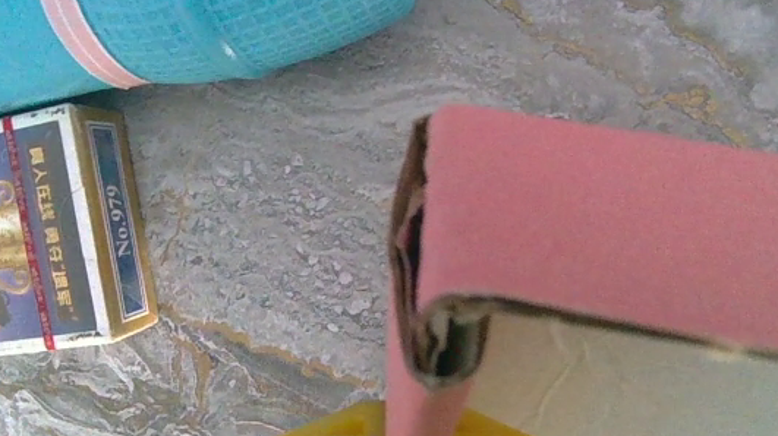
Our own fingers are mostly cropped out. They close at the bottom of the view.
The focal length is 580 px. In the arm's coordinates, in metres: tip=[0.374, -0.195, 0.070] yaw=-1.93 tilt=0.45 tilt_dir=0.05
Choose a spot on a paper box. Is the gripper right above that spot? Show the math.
Paper box: pixel (30, 261)
Going straight down, the gripper lands at: (434, 351)
Gap right in the image ≈ -0.100 m
Gap up in the image ≈ 0.023 m
Image right, in the arm's axes = (cos(yaw), sin(yaw)) = (cos(-1.93), sin(-1.93)) = (-0.352, -0.936)
Image up, in the arm's axes = (-sin(yaw), cos(yaw)) = (0.936, -0.352)
Move = gap right · image right + gap up · image up = -0.100 · (-0.352, -0.936) + 0.023 · (0.936, -0.352) = (0.057, 0.086) m
Goal = tip + move = (0.374, -0.195) + (0.057, 0.086) = (0.431, -0.109) m
Distance to move = √(0.057² + 0.086²) = 0.103 m
Lined up (within 0.02 m)? 0.103 ≥ 0.02, so no
